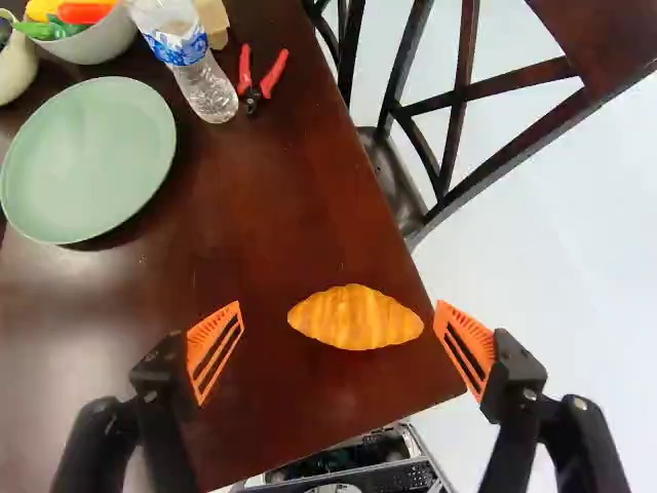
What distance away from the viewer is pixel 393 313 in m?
0.253

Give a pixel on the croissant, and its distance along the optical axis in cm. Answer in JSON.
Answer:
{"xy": [354, 317], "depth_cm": 24.1}

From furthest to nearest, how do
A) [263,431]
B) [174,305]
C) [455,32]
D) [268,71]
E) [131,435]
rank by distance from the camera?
1. [455,32]
2. [268,71]
3. [174,305]
4. [263,431]
5. [131,435]

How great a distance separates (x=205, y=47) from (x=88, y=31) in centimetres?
22.0

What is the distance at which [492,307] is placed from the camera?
0.956m

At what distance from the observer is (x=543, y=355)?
92.2cm

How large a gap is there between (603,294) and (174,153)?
1.460m

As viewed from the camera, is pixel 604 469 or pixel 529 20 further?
pixel 529 20

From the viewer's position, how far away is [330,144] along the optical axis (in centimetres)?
34.0

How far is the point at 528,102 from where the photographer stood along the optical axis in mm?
1163

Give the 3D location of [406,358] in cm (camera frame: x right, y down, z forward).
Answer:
(7.5, 11.4, 27.2)

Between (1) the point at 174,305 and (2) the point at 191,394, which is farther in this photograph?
(1) the point at 174,305

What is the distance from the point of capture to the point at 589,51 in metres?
0.263

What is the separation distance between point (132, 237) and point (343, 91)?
62.1cm

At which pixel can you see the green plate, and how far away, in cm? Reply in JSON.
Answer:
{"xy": [90, 159], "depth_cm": 33.0}

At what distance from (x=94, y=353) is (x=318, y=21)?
0.961 metres

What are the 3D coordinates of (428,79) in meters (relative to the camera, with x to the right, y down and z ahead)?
(0.442, -0.867, 1.200)

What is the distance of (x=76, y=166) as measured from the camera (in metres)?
0.328

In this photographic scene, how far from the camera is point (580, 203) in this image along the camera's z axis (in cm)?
104.8
